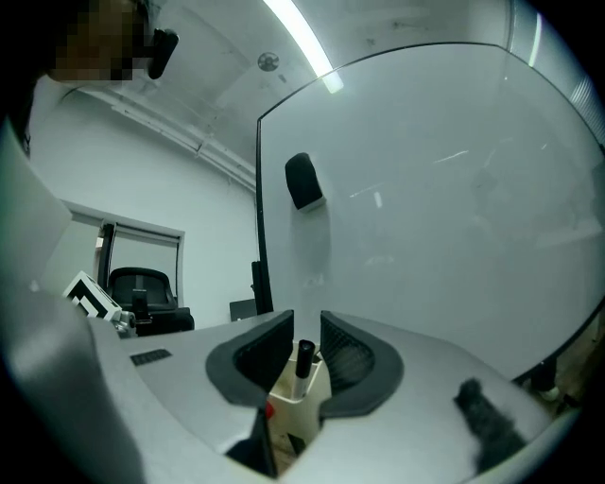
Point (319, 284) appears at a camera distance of 0.221 m.
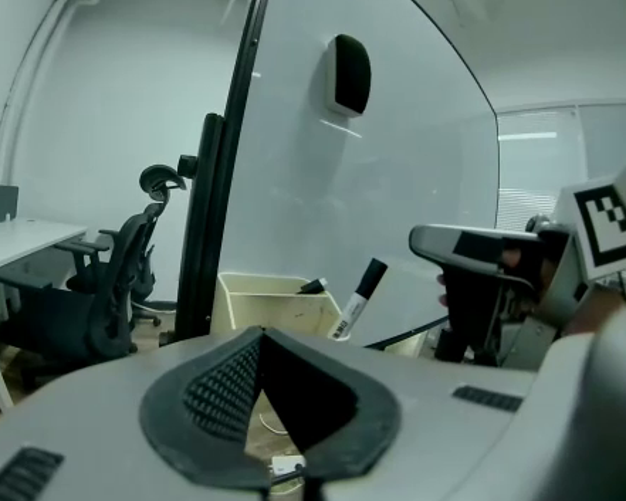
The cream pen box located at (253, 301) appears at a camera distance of 0.195 m.
